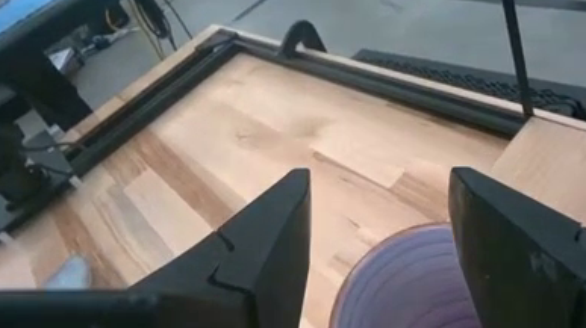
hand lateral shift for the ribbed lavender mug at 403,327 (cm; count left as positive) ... -2.3
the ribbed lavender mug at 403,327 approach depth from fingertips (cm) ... 8.6
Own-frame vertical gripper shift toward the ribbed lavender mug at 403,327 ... down
